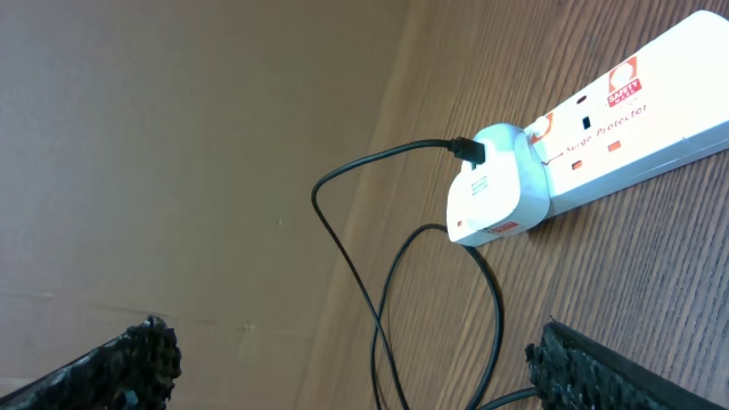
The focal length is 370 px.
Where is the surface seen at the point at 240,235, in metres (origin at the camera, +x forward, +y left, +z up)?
(0.619, 0.202, -0.054)

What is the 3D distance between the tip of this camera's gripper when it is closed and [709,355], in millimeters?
168

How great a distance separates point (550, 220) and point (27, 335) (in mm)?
726

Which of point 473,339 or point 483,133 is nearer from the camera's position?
point 483,133

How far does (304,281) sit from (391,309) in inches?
10.44

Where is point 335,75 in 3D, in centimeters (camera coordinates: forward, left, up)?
(63.3, 4.4, 21.8)

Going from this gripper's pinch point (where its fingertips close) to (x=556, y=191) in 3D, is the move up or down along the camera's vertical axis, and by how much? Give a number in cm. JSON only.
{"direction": "up", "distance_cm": 4.2}

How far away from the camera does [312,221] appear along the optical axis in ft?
2.132

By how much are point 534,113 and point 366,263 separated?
1.043 ft

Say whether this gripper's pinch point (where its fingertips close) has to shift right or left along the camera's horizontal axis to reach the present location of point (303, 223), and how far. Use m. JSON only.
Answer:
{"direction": "left", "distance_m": 0.100}

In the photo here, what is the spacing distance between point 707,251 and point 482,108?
228mm

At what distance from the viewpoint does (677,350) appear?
0.171 metres

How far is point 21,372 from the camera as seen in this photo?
55.7 centimetres

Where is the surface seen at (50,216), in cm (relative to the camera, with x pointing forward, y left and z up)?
(54.3, 46.1, -2.1)

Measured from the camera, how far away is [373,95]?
2.148ft

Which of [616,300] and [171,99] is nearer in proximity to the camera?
[616,300]

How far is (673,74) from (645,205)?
0.223ft

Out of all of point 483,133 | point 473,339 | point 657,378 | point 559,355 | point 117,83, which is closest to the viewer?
point 657,378

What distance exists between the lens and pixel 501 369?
0.262 meters

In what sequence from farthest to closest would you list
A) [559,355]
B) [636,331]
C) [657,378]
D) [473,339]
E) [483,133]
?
[473,339] → [483,133] → [636,331] → [559,355] → [657,378]

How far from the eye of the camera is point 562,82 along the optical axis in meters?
0.274

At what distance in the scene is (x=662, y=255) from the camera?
0.610 feet

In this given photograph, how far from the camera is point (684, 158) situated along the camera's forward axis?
18.0cm

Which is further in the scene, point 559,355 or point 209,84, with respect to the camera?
point 209,84

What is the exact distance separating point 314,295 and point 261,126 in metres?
0.308

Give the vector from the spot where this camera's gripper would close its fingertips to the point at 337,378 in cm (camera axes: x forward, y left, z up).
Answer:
(42.9, 3.3, -21.5)

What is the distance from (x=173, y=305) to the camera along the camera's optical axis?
1.976 feet
